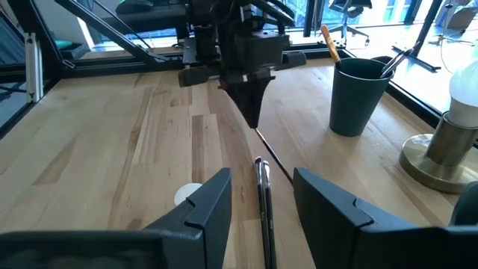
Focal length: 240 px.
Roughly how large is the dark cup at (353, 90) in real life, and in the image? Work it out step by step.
Real size ≈ 12.2 cm
Endpoints: (333, 130), (370, 59)
Size in pixels = √((370 - 333)² + (130 - 59)²) = 80 px
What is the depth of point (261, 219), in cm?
27.9
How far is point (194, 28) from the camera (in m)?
0.567
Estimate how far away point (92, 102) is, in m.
0.493
